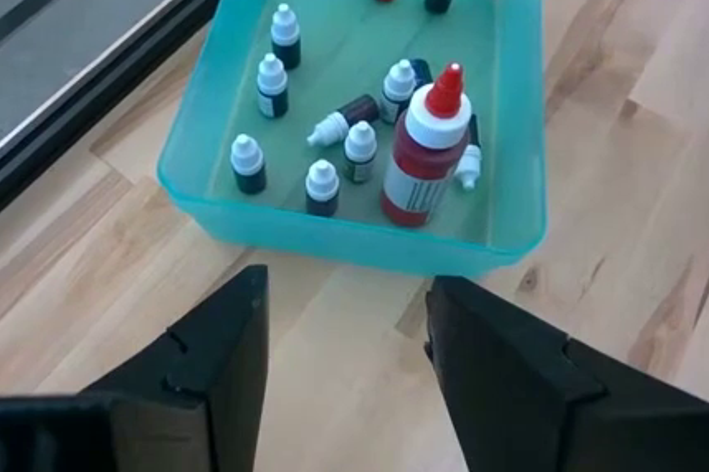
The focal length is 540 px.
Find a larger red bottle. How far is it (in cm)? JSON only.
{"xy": [430, 141], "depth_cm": 24.0}
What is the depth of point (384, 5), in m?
0.40
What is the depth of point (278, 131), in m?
0.35
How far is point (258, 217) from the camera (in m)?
0.26
